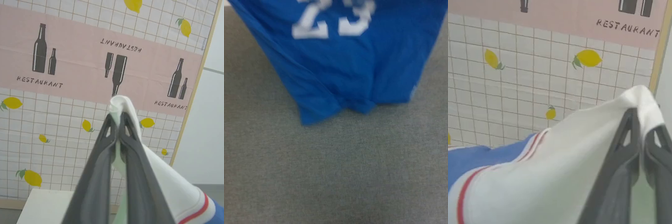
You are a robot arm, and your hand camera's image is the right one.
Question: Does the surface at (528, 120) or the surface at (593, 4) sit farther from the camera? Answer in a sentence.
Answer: Between the surface at (528, 120) and the surface at (593, 4), the more distant from the lens is the surface at (528, 120).

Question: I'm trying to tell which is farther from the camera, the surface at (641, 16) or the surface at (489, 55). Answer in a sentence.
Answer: When the surface at (641, 16) and the surface at (489, 55) are compared by camera distance, the farther is the surface at (489, 55).

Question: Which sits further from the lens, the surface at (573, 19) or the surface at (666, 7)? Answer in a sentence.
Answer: Measured from the camera, the farther of the surface at (666, 7) and the surface at (573, 19) is the surface at (573, 19).

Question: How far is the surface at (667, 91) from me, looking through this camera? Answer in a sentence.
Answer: From where the picture was taken, the surface at (667, 91) is about 76.4 cm away.

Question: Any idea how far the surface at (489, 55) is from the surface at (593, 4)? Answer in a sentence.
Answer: The distance of the surface at (489, 55) from the surface at (593, 4) is about 31.5 cm.

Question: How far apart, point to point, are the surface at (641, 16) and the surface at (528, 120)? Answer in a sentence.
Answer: The segment joining the surface at (641, 16) and the surface at (528, 120) has a length of 44.3 cm.

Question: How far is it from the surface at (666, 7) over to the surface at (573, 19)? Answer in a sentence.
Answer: The direct distance between the surface at (666, 7) and the surface at (573, 19) works out to 22.7 cm.

